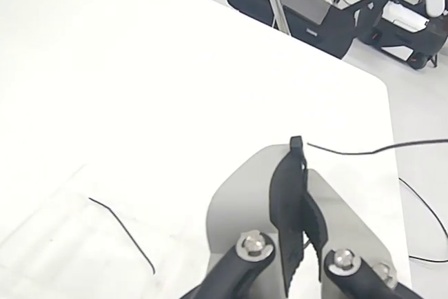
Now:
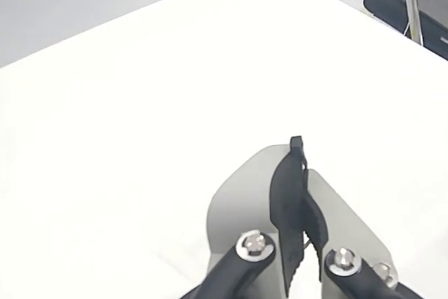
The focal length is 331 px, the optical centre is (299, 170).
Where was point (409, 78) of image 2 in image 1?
[279, 66]
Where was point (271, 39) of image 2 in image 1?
[127, 37]
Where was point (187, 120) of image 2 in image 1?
[33, 133]
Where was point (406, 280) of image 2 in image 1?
hidden
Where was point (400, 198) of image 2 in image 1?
hidden
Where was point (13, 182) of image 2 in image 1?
out of view
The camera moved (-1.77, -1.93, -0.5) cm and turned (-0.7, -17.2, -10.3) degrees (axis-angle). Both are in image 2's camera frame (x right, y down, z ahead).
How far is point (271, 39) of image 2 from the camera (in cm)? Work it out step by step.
Same point in image 1: (127, 37)
Lens distortion: too large to triangulate
Depth ≈ 50.3 cm
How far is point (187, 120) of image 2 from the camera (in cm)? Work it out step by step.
Same point in image 1: (33, 133)
Lens distortion: too large to triangulate
Depth ≈ 36.3 cm
